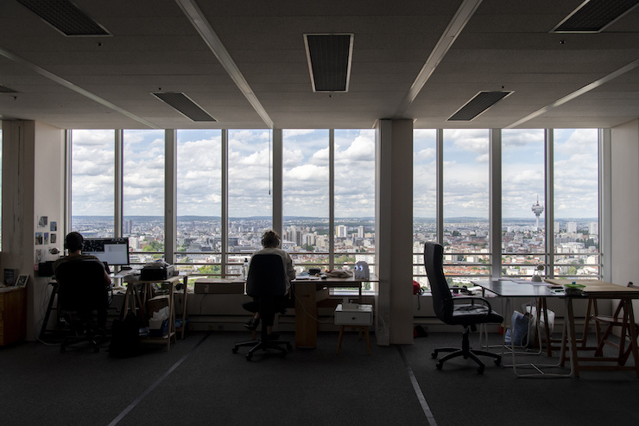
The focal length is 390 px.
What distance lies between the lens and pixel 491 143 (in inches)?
237

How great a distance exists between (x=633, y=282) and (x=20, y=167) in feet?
27.2

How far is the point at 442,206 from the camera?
19.6ft

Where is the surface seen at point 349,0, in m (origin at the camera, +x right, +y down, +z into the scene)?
(0.18, -1.26, 2.31)

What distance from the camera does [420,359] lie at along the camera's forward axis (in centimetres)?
446

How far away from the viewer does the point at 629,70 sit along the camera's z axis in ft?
11.1

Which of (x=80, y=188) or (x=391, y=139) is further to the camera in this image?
(x=80, y=188)

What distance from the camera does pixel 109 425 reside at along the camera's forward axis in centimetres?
292

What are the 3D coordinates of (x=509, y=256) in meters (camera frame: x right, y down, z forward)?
(2.90, 0.66, 5.99)

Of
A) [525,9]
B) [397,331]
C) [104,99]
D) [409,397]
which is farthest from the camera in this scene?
[397,331]

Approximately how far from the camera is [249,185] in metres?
6.15

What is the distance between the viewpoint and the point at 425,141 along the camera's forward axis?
238 inches

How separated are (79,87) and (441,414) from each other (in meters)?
4.48

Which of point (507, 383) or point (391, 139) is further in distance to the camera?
point (391, 139)

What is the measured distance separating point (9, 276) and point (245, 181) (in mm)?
3361

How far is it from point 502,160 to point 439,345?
300 centimetres

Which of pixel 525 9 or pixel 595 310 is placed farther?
pixel 595 310

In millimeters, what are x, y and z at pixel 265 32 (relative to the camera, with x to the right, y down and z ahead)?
(-372, -1245, 2697)

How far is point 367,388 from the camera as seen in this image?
3633 mm

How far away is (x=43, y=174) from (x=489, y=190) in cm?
641

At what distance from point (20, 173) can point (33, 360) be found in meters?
2.41

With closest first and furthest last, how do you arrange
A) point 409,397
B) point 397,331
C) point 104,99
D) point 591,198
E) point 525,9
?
point 525,9 < point 409,397 < point 104,99 < point 397,331 < point 591,198

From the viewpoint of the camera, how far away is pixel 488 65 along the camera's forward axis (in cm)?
326
